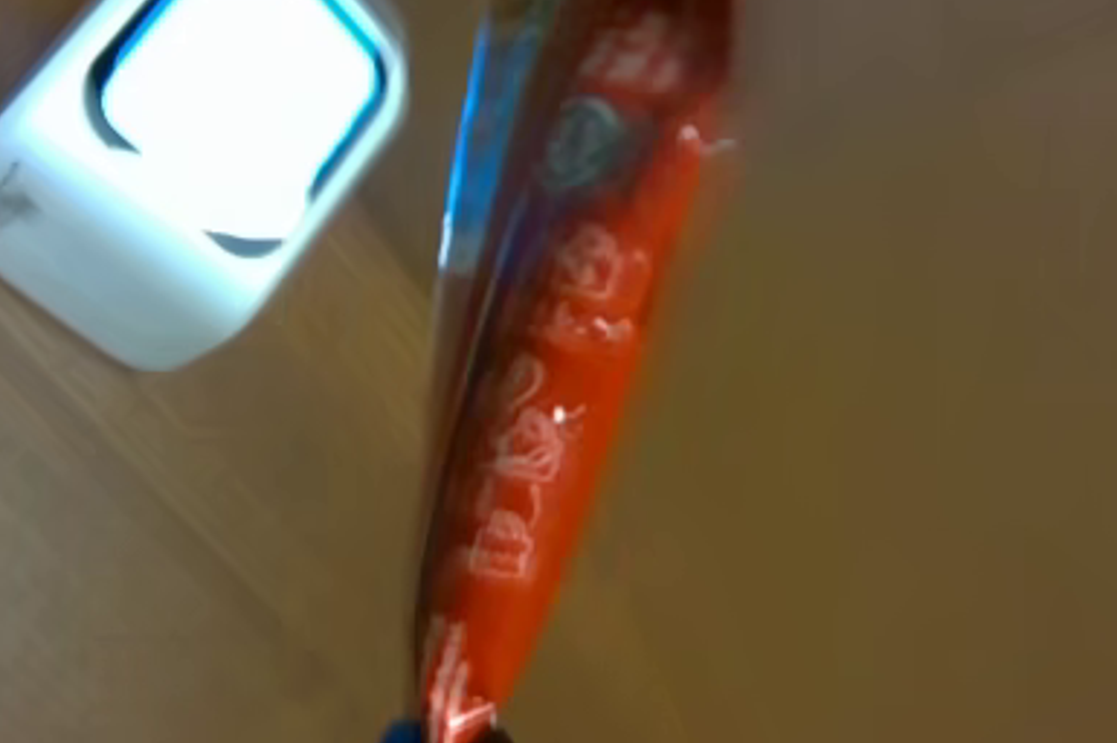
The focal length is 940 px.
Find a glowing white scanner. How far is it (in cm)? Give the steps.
Position in the image: (155, 178)
Edge pixels: (70, 30), (309, 236)
Size in pixels = √((309 − 70)² + (236 − 30)²) = 316 px
Physical size ≈ 8.5 cm
Distance = focal length × physical size ÷ size in pixels = 940 × 8.5 ÷ 316 = 25.3 cm
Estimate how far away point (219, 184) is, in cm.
27.4
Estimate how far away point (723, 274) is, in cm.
36.6
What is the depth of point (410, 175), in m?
0.411
